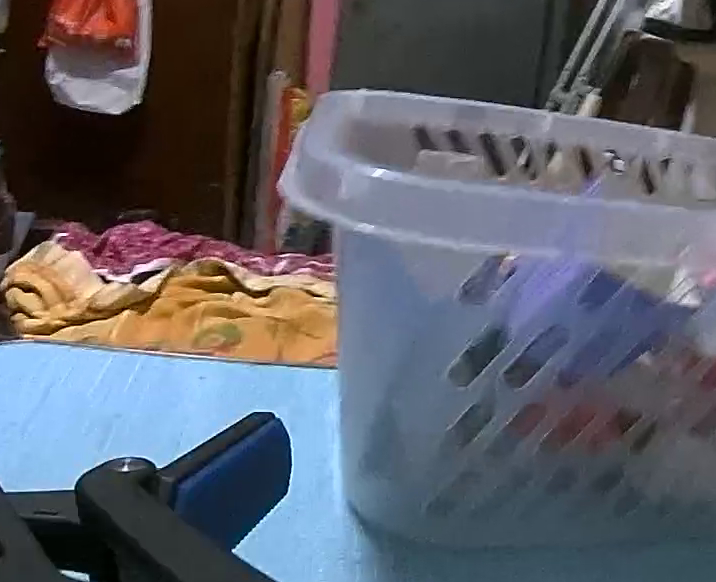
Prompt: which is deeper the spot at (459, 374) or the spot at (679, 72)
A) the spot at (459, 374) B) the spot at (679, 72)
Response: B

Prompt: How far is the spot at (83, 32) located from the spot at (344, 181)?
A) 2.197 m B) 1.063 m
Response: A

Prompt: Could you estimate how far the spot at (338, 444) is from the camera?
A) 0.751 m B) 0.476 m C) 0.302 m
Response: C

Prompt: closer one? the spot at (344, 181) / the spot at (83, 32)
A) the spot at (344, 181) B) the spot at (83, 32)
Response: A

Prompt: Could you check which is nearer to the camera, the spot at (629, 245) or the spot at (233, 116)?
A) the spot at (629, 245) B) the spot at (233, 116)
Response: A

